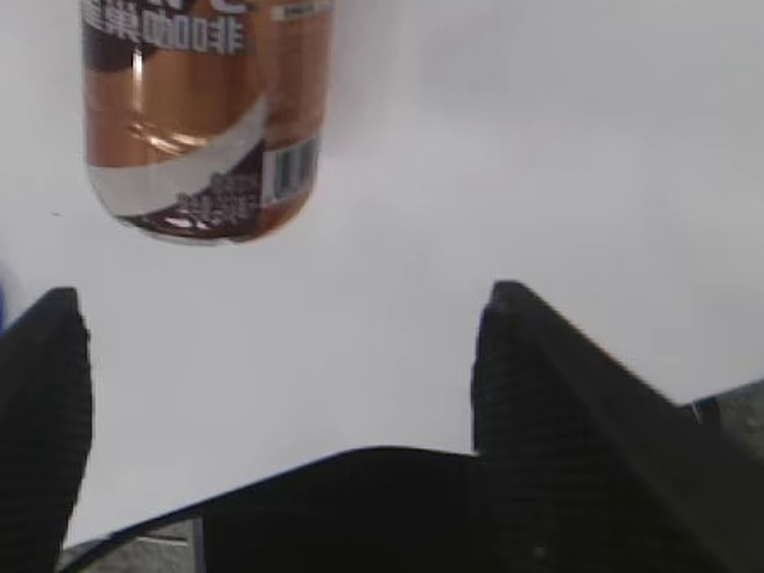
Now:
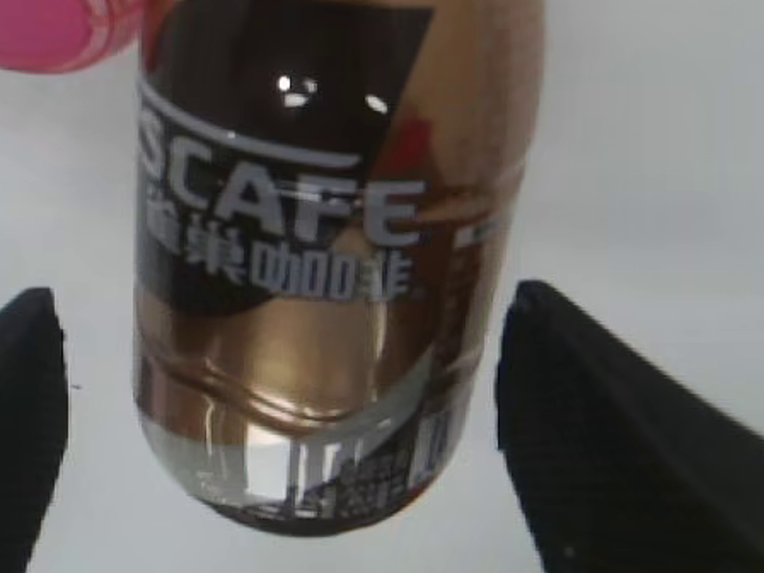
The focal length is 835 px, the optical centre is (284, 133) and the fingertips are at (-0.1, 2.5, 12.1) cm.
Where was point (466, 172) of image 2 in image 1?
out of view
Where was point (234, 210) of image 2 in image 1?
out of view
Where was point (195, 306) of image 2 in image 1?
[112, 64]
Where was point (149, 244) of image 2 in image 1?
[86, 33]
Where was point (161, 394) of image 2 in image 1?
[95, 143]
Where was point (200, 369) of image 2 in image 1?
[116, 111]
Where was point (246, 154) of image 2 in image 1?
out of view
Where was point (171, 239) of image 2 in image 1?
[97, 21]
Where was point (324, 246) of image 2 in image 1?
[186, 11]
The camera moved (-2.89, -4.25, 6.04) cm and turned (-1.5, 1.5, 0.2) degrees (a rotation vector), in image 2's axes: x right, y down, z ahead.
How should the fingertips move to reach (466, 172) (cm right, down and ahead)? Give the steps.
Match in image 1: out of view, so can't triangulate
Depth by eye ≈ 10.4 cm
Right of the camera = (x - centre x) · depth / focal length = (466 - 284) · 10.4 / 835 = 2.3 cm
Down from the camera = (y - centre y) · depth / focal length = (172 - 133) · 10.4 / 835 = 0.5 cm
From the fingertips = (right, down, depth) - fingertips = (2.3, 0.5, 10.4) - (-0.1, 2.5, 12.1) = (2.4, -2.0, -1.7) cm
Is that point where the fingertips would close? no
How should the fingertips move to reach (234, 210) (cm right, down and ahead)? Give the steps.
Match in image 1: out of view, so can't triangulate
Depth by eye ≈ 10.5 cm
Right of the camera = (x - centre x) · depth / focal length = (234 - 284) · 10.5 / 835 = -0.6 cm
Down from the camera = (y - centre y) · depth / focal length = (210 - 133) · 10.5 / 835 = 1.0 cm
From the fingertips = (right, down, depth) - fingertips = (-0.6, 1.0, 10.5) - (-0.1, 2.5, 12.1) = (-0.5, -1.5, -1.6) cm
Is that point where the fingertips would close? no
